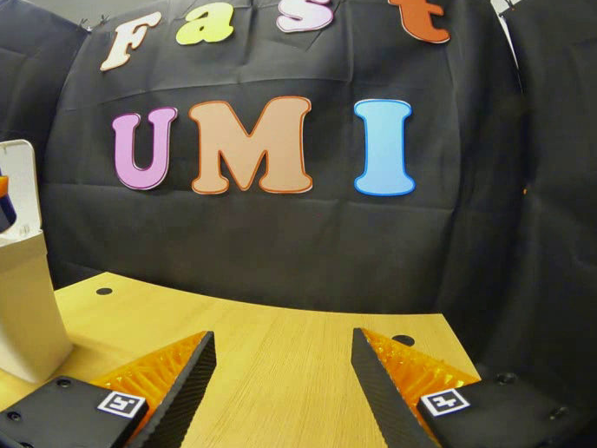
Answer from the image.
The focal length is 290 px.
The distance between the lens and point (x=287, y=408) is 34.4 cm.
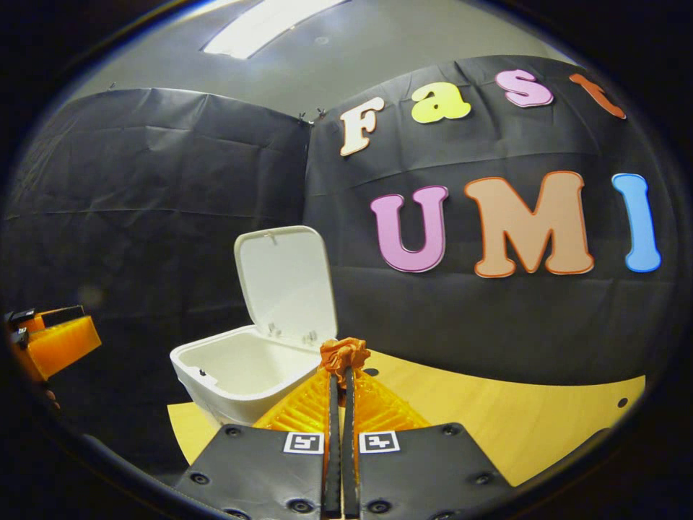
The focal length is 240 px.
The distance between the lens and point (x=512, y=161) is 50.5 cm.
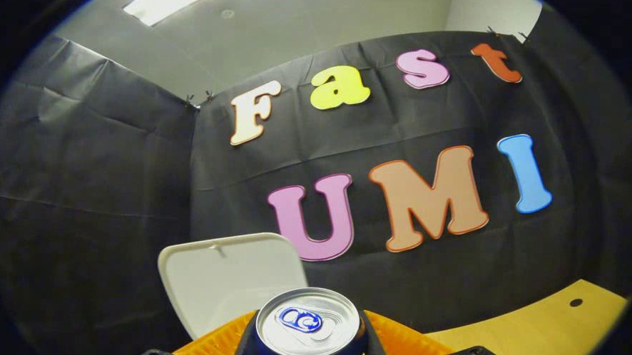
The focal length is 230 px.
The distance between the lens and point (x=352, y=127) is 79.8 cm.
